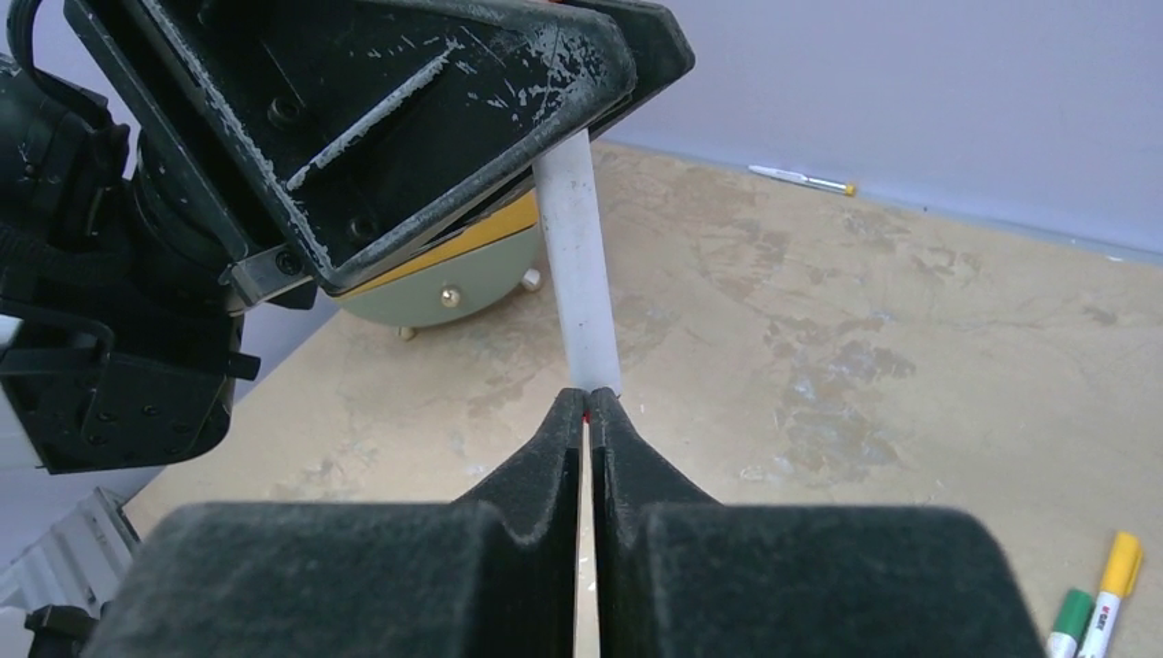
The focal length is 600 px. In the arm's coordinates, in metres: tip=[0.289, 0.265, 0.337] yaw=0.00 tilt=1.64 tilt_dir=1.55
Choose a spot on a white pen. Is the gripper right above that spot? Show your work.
White pen: pixel (582, 274)
Spot straight below the gripper: (586, 400)
Error right in the image: about 0.009 m
Error up in the image: about 0.007 m
Image right, in the arm's axes = (cos(yaw), sin(yaw)) = (cos(0.00), sin(0.00)) = (1.000, 0.000)
Image up, in the arm's axes = (-sin(yaw), cos(yaw)) = (0.000, 1.000)
Move = error right * image right + error up * image up = 0.009 * (1.000, 0.000) + 0.007 * (0.000, 1.000) = (0.009, 0.007) m
Goal = tip + move = (0.289, 0.265) + (0.009, 0.007) = (0.298, 0.272) m
Length of the move = sqrt(0.009^2 + 0.007^2) = 0.011 m
Lined up (within 0.02 m)? 0.011 < 0.02, so yes
